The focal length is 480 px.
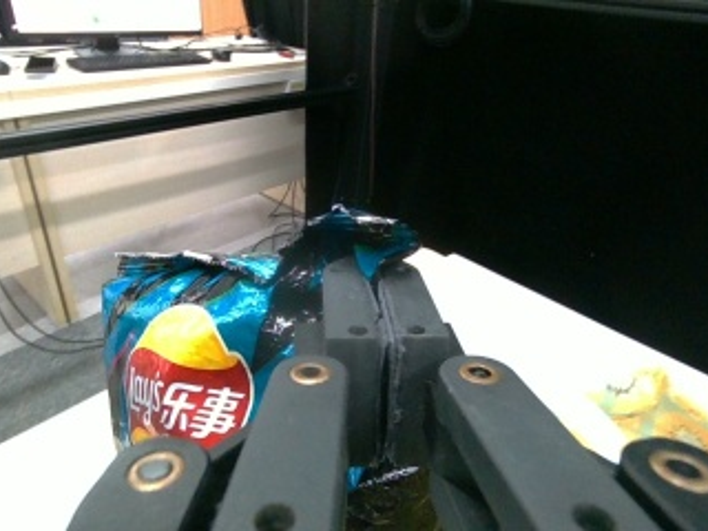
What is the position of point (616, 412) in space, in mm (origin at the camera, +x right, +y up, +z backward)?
(275, -155, -523)

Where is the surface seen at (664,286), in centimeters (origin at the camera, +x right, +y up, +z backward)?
(83.2, -5.7, -134.2)

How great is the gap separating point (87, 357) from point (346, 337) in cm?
156.2

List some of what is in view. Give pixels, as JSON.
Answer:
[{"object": "bag", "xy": [184, 355]}]

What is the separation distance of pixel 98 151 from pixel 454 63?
44.08 inches

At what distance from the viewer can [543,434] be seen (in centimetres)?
6.1

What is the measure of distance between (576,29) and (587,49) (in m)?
0.060

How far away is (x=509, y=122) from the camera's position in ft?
4.821

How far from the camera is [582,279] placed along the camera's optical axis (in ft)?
4.863

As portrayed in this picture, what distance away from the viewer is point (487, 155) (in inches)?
60.95

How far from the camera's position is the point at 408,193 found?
180.3 centimetres

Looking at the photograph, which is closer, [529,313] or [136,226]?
[529,313]

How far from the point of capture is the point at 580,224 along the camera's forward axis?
1.435m

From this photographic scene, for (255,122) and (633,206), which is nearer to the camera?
(633,206)

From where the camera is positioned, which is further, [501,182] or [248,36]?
[248,36]

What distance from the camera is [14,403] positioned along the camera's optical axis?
3.989ft

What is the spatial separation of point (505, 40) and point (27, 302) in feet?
5.420

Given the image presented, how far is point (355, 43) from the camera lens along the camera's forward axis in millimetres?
1460
